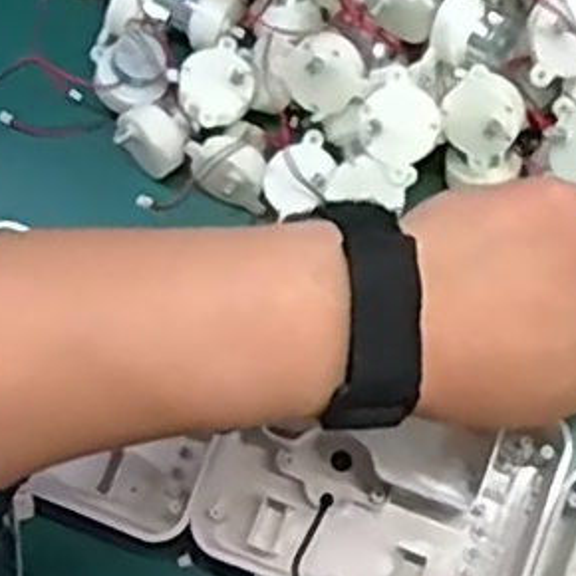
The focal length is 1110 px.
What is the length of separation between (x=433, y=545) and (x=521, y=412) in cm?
11.9

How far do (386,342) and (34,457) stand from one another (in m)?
0.10

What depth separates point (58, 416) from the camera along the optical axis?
0.983ft

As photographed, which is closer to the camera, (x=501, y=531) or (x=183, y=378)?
(x=183, y=378)

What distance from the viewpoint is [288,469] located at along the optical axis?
1.502 feet

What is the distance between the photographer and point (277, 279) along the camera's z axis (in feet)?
1.01

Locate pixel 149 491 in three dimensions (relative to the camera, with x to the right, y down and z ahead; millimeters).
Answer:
(-58, 85, 464)

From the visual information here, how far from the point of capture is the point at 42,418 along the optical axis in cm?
29.8

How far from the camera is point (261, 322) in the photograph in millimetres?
307

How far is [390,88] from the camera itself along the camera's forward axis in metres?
0.44

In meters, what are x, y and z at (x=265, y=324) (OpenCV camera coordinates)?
(-0.006, 0.010, 0.308)

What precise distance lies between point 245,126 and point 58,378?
218mm

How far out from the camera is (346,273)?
314mm

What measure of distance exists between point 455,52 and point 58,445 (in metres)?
0.23

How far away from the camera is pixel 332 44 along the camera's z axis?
1.486 ft

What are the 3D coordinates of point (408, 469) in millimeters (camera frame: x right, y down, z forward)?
(49, 74, 447)

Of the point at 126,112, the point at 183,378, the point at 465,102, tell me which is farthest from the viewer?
the point at 126,112

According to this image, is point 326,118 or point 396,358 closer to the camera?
point 396,358

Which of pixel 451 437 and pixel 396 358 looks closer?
pixel 396 358

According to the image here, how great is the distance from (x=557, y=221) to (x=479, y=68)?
102 millimetres

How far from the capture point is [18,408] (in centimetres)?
29.3

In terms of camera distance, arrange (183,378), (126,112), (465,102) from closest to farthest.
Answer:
(183,378) → (465,102) → (126,112)
